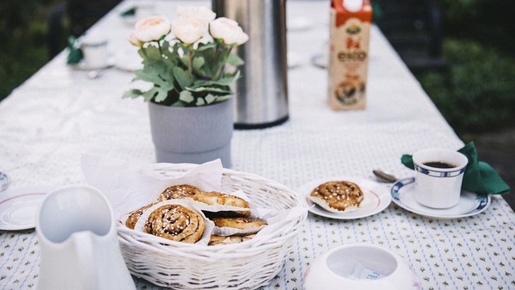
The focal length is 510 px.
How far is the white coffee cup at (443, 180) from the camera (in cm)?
82.2
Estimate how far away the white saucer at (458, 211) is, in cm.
84.7
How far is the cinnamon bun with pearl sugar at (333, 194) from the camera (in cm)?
84.2
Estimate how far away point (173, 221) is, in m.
0.638
